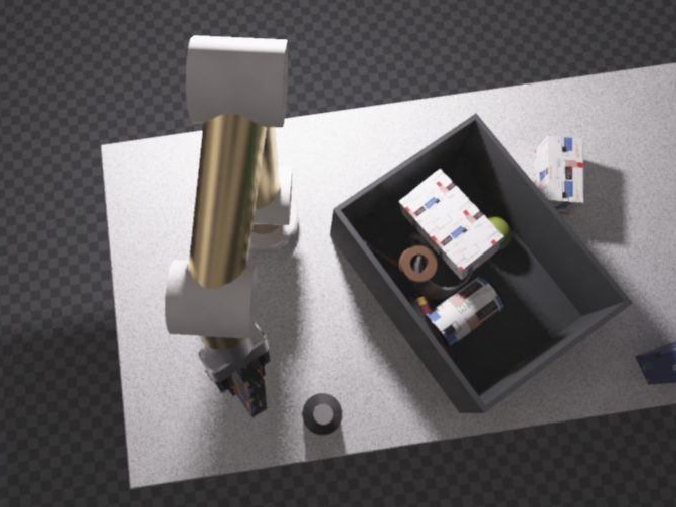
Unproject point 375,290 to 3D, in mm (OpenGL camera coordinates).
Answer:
(67, -66, -1189)

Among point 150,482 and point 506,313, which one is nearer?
point 150,482

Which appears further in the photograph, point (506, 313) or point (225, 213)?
point (506, 313)

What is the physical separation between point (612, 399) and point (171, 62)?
171.3 cm

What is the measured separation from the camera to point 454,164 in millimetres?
1303

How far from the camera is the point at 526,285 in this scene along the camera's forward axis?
4.112ft

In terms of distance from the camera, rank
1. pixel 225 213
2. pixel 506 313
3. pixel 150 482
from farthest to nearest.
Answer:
1. pixel 506 313
2. pixel 150 482
3. pixel 225 213

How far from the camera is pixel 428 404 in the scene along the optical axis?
47.12 inches

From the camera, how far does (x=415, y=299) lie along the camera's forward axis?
123.7cm

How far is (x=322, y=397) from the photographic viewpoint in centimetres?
105.8

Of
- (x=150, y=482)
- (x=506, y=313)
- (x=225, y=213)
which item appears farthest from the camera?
(x=506, y=313)

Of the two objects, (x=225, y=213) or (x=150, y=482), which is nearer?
(x=225, y=213)

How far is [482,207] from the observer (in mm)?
1285

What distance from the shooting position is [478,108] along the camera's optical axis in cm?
133.6

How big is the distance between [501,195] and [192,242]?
63.4 centimetres

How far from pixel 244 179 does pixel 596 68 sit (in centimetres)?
185.6

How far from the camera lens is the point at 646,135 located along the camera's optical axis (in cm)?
133.8

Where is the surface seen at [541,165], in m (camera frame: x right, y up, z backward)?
(0.381, 0.165, -1.266)

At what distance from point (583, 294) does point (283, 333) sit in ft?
1.759

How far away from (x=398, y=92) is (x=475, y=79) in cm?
26.1

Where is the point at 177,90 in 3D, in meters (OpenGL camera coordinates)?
(-0.537, 0.548, -2.195)

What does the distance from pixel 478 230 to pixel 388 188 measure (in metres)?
0.192

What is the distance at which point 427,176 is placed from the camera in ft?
4.246
